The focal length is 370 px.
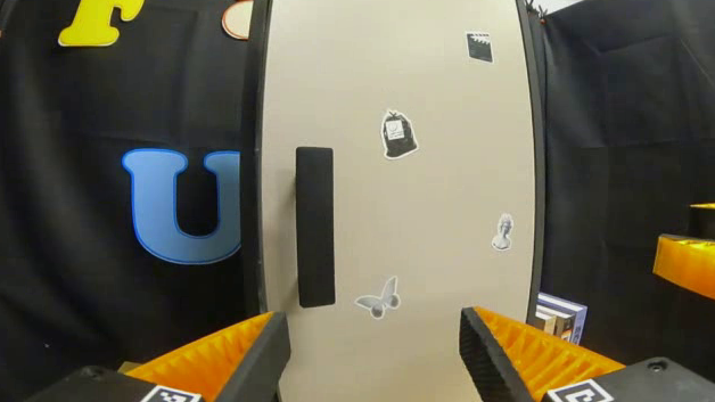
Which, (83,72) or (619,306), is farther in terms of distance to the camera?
(619,306)

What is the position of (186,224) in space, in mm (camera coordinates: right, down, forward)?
(-392, 75, 776)

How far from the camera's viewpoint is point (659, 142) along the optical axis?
76.4 centimetres

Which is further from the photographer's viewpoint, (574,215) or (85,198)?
(574,215)

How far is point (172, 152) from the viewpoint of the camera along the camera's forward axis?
0.755 meters

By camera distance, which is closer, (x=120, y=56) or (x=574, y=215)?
(x=120, y=56)

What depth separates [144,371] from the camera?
8.6 centimetres

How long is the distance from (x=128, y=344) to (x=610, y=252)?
1394mm

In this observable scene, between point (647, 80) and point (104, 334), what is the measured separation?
5.483ft

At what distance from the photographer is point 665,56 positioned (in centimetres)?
67.0

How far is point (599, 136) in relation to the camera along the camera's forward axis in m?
0.906

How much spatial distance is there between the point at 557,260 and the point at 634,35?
0.798m

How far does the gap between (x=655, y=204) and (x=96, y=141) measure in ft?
4.884

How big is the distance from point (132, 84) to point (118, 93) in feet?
0.141

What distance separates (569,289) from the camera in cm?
96.3

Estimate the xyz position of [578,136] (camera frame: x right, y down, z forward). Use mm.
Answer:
(644, -190, 903)

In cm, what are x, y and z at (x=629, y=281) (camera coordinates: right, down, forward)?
(81.8, 32.7, 87.3)

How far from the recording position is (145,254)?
2.457 feet

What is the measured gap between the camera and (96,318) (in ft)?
2.325

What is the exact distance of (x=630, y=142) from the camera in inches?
33.45

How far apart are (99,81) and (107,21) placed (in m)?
0.189
